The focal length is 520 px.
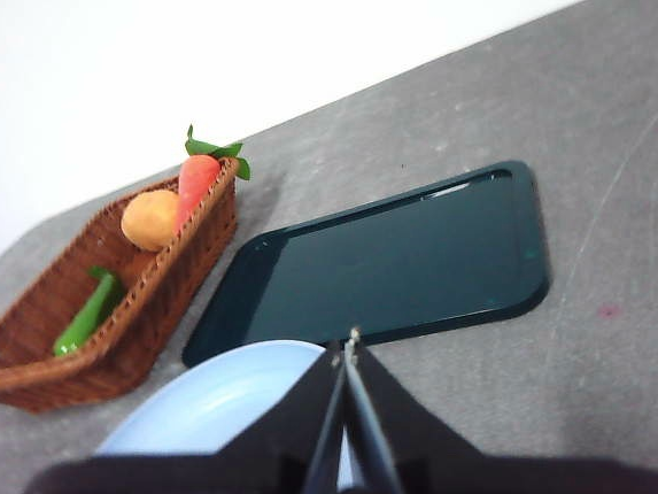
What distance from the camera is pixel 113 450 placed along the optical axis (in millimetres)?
315

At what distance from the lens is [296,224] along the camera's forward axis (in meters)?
0.478

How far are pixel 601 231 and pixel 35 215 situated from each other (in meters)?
0.953

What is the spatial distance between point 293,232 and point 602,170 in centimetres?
25.3

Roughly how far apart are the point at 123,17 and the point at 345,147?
387 mm

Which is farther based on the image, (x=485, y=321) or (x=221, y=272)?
(x=221, y=272)

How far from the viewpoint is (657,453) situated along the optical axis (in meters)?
0.194

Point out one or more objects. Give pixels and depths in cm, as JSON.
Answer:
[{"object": "blue plate", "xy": [216, 399], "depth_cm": 33.3}]

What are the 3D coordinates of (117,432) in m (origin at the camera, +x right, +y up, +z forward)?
(-0.130, -0.114, 0.323)

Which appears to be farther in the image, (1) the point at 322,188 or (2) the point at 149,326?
(1) the point at 322,188

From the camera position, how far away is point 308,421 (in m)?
0.089

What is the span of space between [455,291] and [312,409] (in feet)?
0.766

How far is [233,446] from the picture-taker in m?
0.081

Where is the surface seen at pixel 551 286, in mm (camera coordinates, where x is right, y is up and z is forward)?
(124, -22, 285)

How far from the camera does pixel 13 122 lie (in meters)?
0.851

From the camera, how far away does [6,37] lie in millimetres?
769

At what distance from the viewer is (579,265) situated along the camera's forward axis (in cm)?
28.7

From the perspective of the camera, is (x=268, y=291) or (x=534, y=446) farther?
(x=268, y=291)
